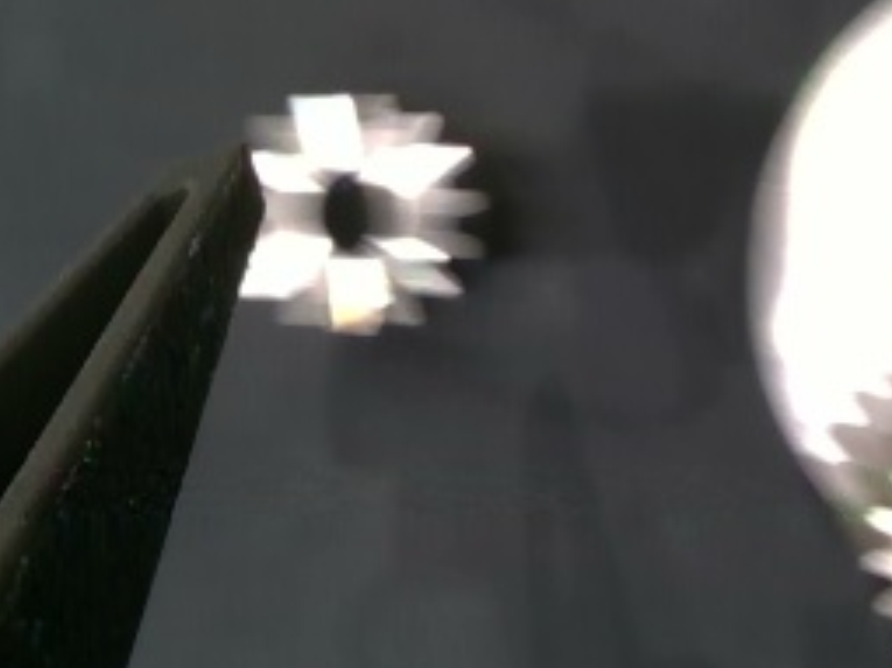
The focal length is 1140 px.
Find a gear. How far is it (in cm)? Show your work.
Location: (362, 243)
Edges: (357, 333), (373, 96)
Size in the image = sqrt((373 - 357)^2 + (333 - 96)^2) = 238 px
True size: about 4.1 cm
Depth = focal length * true size / size in the image = 1140 * 4.1 / 238 = 19.6 cm
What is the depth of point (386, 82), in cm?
21.5
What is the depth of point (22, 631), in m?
0.072
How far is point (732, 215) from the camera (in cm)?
21.8
